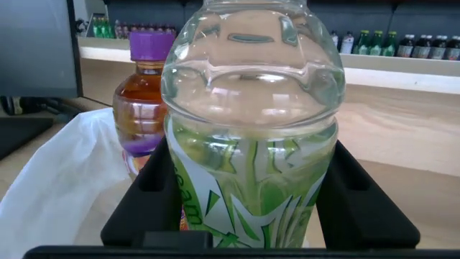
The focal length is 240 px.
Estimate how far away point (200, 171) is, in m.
0.076
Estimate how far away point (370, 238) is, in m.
0.062
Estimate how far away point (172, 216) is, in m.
0.079
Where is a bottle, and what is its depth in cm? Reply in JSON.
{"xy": [139, 107], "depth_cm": 15.7}
